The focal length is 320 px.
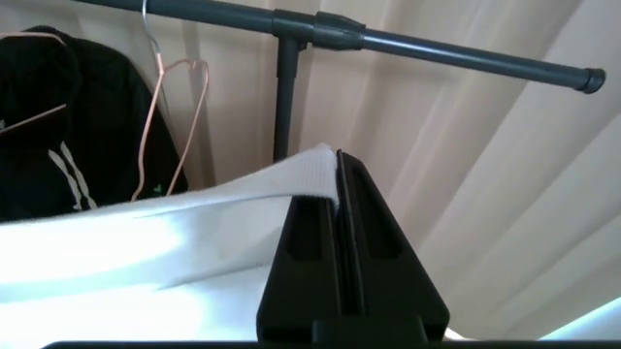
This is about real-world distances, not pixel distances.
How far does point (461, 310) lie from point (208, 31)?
4.092ft

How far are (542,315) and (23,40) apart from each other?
5.108 ft

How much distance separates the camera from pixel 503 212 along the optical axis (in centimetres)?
80.3

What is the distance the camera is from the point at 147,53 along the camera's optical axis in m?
0.651

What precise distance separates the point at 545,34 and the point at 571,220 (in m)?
0.516

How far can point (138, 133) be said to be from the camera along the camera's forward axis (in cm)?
64.5

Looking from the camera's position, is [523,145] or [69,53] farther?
[523,145]

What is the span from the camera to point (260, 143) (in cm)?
81.4

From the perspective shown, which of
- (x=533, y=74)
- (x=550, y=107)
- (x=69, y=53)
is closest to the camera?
(x=533, y=74)

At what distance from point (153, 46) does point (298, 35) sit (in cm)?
47.3

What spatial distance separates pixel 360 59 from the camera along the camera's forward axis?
61.2 centimetres

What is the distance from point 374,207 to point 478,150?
2.210ft

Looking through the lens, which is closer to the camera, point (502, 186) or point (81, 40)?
point (81, 40)

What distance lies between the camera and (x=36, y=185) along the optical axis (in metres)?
0.498

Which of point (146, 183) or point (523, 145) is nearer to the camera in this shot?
point (523, 145)

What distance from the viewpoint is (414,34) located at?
55.5 cm

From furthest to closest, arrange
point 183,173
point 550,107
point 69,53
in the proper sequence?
1. point 183,173
2. point 550,107
3. point 69,53

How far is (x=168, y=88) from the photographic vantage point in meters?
0.720

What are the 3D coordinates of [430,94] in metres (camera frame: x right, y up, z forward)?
(0.230, 0.153, 0.604)

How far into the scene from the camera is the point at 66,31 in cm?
56.1

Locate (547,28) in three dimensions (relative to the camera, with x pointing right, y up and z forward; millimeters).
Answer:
(378, 233, 501)

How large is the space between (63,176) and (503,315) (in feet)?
4.571

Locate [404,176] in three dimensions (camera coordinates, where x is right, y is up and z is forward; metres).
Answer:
(0.227, -0.004, 0.762)
